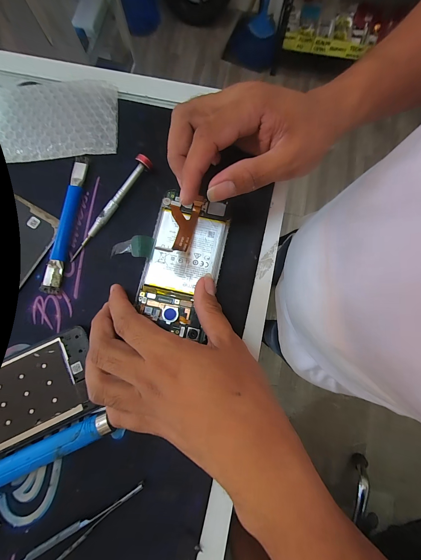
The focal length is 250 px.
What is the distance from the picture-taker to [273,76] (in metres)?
1.449

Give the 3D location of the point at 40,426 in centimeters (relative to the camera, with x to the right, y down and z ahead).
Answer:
(-14.0, 12.1, 20.3)

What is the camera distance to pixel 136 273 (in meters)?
0.234

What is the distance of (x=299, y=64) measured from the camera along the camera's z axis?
1.380 metres

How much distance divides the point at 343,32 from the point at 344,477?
218.9 centimetres

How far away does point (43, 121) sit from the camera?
0.818 ft

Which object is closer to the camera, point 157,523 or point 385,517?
point 157,523

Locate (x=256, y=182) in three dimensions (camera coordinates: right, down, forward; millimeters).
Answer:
(34, -73, 183)

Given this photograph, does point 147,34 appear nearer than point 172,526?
No

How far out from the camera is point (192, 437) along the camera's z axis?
0.509 feet

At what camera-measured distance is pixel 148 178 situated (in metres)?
0.248

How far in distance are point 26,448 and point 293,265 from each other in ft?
1.167

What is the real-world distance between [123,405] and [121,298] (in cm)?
7.8

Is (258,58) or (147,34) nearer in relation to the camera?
(258,58)

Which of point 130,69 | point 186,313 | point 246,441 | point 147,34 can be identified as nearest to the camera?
point 246,441

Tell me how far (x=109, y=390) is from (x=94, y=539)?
13.0cm

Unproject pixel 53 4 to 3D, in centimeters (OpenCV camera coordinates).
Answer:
(-45.1, -78.9, 70.6)

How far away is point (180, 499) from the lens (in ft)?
0.659

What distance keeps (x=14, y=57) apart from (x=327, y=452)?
1530mm

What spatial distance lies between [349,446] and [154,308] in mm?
1380

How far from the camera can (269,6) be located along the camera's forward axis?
1490mm

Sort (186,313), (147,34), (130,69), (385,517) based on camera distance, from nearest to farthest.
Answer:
1. (186,313)
2. (385,517)
3. (130,69)
4. (147,34)

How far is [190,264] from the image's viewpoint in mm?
228
